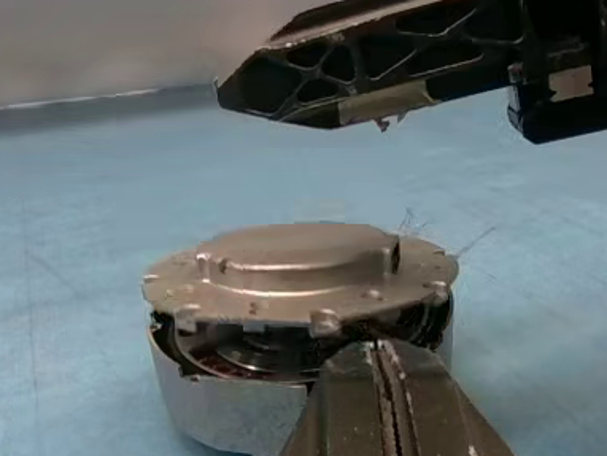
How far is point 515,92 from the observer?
141 millimetres

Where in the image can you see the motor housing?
[202, 410]

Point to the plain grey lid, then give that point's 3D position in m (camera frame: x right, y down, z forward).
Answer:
(296, 261), at (-0.002, 0.009, 0.170)

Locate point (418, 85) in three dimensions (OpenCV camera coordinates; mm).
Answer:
(25, -31, 140)

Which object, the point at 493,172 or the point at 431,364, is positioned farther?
the point at 493,172

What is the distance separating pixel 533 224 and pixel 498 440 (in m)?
0.34

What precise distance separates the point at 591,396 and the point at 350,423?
19.6 cm

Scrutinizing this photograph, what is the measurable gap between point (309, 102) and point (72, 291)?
0.24 meters

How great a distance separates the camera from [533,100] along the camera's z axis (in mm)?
139

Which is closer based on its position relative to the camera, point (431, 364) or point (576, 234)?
point (431, 364)

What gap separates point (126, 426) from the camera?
23.7 cm

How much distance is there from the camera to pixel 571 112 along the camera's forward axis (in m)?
0.14

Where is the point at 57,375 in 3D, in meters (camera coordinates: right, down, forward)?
(-0.107, 0.065, 0.271)

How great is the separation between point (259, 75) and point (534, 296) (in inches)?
8.41

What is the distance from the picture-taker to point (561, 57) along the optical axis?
13.2 centimetres

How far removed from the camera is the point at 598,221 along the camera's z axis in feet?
1.26

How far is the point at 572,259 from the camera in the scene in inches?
13.27

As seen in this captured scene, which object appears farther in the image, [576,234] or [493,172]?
[493,172]

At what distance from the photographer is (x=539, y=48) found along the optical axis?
0.13 m
